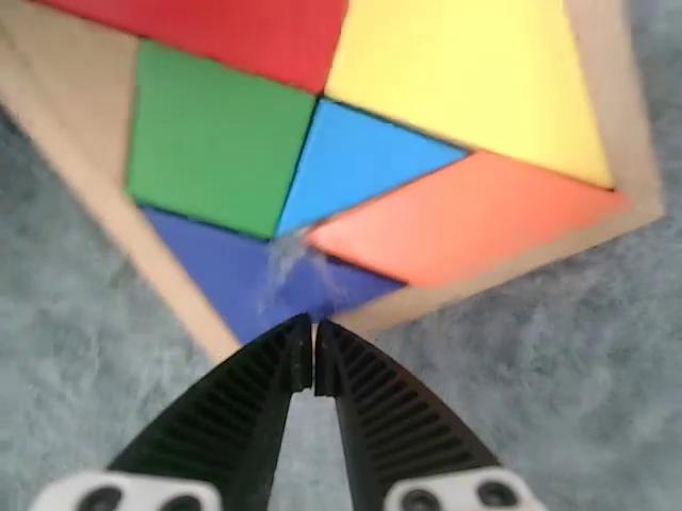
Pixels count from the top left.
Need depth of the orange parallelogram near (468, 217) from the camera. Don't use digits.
Five inches.
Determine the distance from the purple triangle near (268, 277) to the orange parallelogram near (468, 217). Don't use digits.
Two inches.
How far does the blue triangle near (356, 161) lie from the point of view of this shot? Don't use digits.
Five inches.
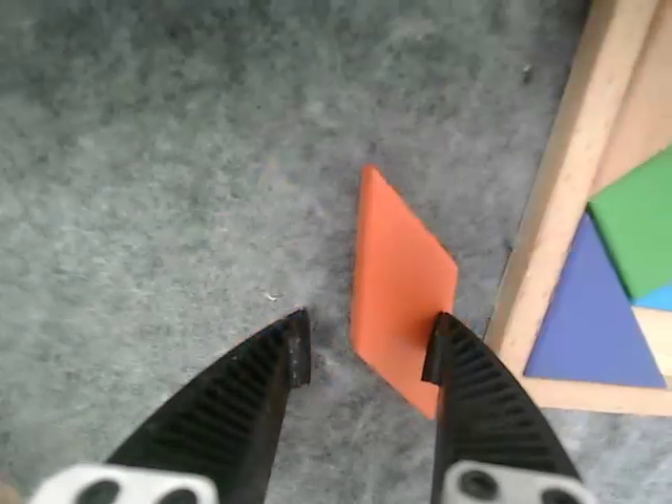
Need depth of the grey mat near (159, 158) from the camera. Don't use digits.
Four inches.
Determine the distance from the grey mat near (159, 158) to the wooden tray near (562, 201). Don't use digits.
Four inches.
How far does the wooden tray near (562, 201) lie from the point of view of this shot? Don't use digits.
Five inches.
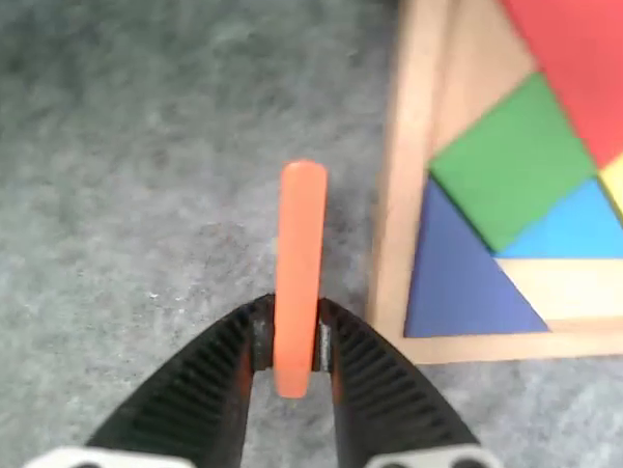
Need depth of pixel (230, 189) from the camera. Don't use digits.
Five inches.
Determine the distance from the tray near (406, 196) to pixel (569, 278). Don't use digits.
Three inches.
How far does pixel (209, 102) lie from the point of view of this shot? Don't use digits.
Five inches.
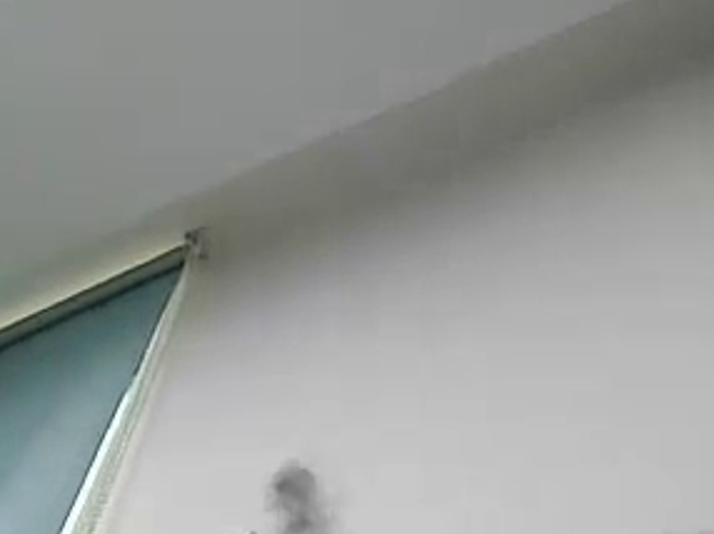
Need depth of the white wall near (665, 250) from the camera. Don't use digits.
Forty-three inches.
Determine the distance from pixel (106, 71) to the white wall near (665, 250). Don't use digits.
Twenty-nine inches.
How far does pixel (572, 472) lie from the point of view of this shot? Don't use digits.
Thirty-five inches.
